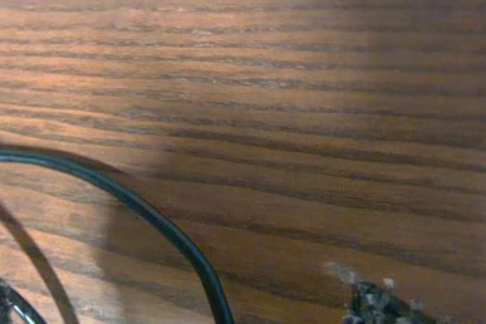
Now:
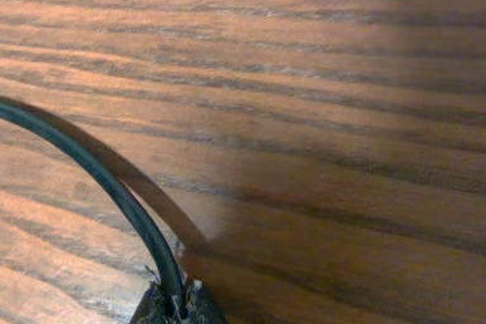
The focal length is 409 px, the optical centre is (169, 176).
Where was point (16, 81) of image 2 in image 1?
[19, 133]
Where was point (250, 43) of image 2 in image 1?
[201, 103]
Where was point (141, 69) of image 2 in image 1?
[119, 123]
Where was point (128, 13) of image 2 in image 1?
[108, 80]
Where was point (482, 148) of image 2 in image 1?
[367, 177]
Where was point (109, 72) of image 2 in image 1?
[94, 126]
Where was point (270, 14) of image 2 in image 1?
[215, 81]
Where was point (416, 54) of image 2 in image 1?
[319, 110]
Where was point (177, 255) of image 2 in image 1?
moved
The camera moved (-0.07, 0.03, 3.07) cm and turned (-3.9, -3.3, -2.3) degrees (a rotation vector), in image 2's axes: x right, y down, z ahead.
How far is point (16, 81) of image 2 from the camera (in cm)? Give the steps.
Same point in image 1: (19, 133)
Lens distortion: small
Without the rotation = (19, 133) rotated by (3.9, 3.3, 2.3) degrees = (46, 100)
Disparity in x = 46 − 16 = 30 px
Pixels from centre = 46 − 169 = -123 px
Depth = (focal length × move right − pixels from centre × move ahead) ÷ disparity = (409 × (-0.07) − (-123) × 3.07) ÷ 30 = (-28.63 − (-377.61)) ÷ 30 = 348.98 ÷ 30 = 11.6 cm
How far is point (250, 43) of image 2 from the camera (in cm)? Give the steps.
Same point in image 1: (201, 103)
Lens distortion: small
Without the rotation = (201, 103) rotated by (3.9, 3.3, 2.3) degrees = (229, 75)
Disparity in y = 75 − 43 = 32 px
Pixels from centre = 75 − 176 = -101 px
Depth = (focal length × move down − pixels from centre × move ahead) ÷ disparity = (409 × 0.03 − (-101) × 3.07) ÷ 32 = (12.27 − (-310.07)) ÷ 32 = 322.34 ÷ 32 = 10.1 cm
